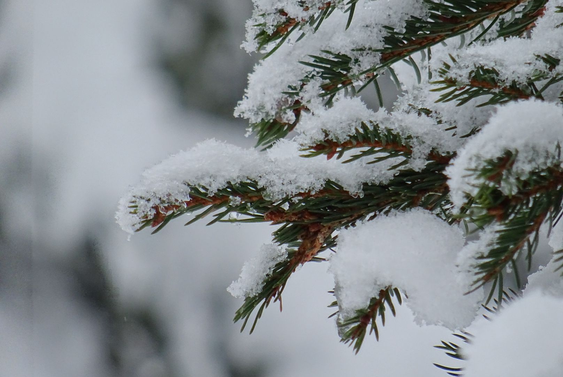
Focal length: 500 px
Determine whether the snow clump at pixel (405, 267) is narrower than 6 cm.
No.
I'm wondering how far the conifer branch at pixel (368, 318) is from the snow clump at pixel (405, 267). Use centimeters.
3.2
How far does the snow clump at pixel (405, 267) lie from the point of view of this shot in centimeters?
24.6
